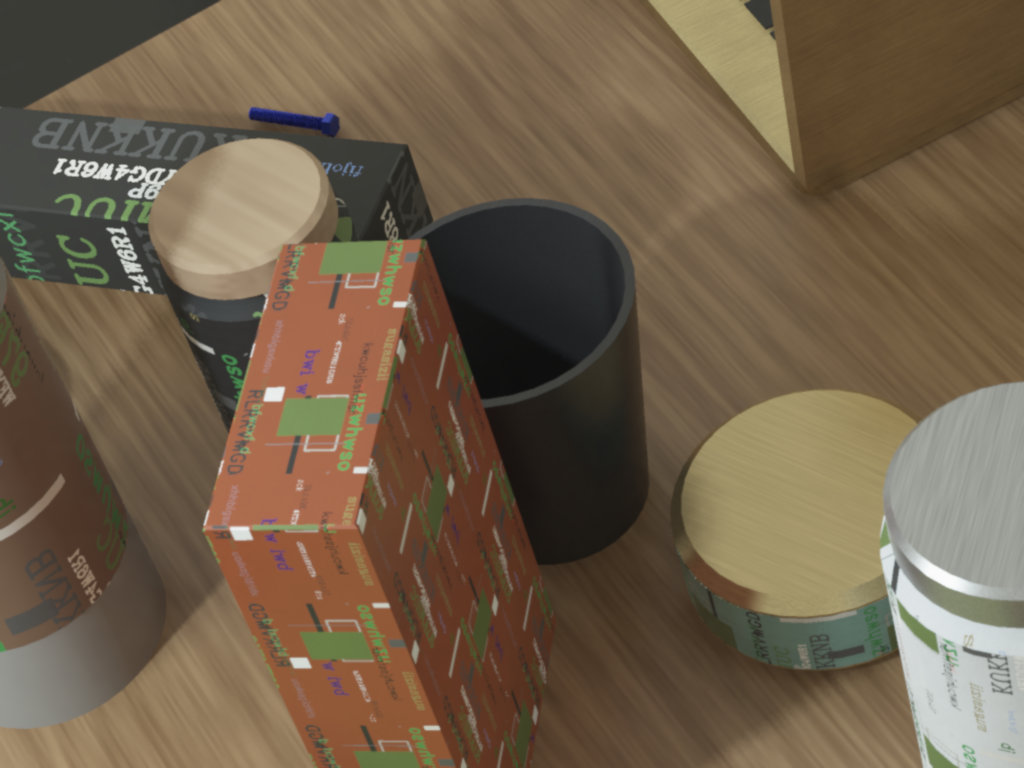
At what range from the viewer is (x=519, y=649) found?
86.2 cm

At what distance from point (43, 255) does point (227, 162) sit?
0.170m

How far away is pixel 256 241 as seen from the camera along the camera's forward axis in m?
0.865

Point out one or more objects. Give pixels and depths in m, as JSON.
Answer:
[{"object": "bolt", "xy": [298, 120], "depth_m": 1.071}, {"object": "can", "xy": [793, 528], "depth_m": 0.864}]

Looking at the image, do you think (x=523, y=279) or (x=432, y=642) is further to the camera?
(x=523, y=279)

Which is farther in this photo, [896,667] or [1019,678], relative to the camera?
[896,667]

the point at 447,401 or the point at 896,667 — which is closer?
the point at 447,401

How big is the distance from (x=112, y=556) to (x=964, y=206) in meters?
0.302

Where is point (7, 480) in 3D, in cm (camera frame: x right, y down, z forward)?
(-14.3, 2.7, 84.7)

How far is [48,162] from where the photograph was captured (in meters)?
1.034

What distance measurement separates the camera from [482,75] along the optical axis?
1.074 metres

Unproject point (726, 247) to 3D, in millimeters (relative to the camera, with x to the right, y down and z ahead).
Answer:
(71, -45, 992)

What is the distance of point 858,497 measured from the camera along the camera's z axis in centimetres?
86.7

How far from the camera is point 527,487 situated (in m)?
0.882

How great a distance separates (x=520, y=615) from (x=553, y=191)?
21.1 cm

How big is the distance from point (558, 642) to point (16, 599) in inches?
6.38

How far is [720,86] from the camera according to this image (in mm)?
1029

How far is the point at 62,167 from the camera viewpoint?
3.383 feet
